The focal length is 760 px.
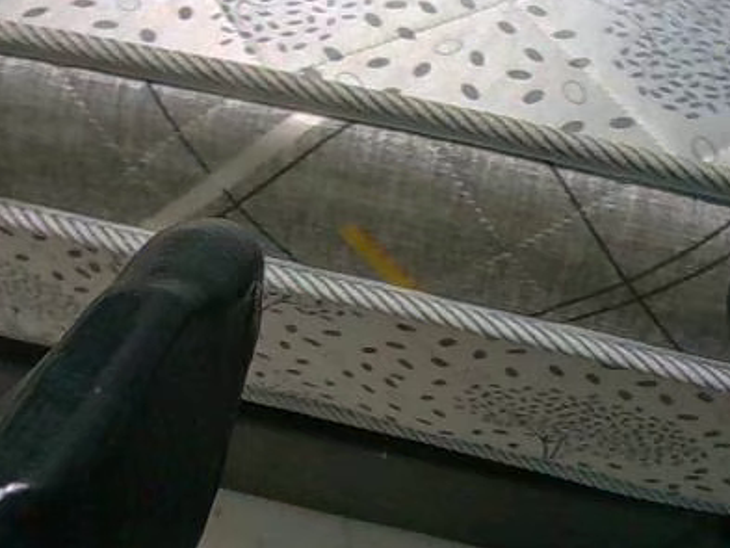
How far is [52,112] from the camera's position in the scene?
292mm

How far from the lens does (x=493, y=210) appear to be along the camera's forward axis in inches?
10.28

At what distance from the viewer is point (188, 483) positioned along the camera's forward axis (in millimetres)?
79

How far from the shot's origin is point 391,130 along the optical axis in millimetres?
264

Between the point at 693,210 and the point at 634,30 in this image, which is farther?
the point at 634,30

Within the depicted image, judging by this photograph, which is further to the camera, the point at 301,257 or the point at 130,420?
the point at 301,257

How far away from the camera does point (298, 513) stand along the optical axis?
600 mm

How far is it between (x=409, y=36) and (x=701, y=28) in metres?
0.117

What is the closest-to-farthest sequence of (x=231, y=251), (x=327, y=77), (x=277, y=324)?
(x=231, y=251) < (x=327, y=77) < (x=277, y=324)

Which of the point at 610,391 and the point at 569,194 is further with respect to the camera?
the point at 610,391

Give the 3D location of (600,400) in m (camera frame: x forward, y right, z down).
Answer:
(0.310, 0.099, 0.053)

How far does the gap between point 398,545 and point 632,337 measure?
37.0 cm

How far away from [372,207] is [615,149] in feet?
0.291

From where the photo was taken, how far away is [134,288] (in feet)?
0.253

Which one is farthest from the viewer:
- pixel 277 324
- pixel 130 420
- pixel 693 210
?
pixel 277 324

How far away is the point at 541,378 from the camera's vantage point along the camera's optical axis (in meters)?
0.307

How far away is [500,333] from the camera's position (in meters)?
0.287

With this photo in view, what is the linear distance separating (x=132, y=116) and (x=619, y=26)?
0.189 metres

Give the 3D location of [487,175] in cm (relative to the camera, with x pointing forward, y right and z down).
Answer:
(25.7, 4.3, -3.4)

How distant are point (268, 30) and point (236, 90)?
0.033 meters

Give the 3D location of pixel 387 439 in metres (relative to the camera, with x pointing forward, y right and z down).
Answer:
(0.430, 0.014, 0.092)

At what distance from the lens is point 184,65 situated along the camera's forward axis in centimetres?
27.9

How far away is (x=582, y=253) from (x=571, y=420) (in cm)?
10.6
